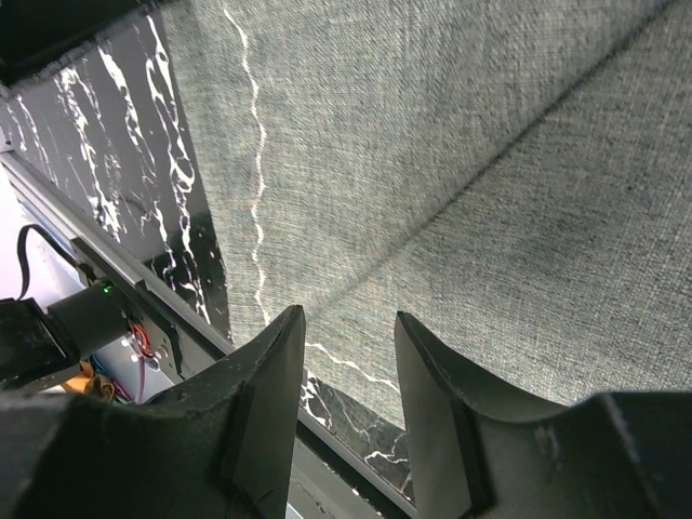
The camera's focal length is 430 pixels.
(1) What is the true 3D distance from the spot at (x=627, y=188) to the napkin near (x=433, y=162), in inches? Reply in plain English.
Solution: My estimate is 2.2 inches.
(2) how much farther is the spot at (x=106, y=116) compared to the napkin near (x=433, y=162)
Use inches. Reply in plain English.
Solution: Around 6.1 inches, I think.
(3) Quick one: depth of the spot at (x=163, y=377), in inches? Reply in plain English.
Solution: Approximately 19.7 inches.
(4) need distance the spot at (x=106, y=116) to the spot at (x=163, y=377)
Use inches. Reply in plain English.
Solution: Straight line: 12.5 inches.
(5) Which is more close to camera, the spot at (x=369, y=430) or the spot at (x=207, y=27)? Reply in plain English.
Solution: That would be the spot at (x=207, y=27).
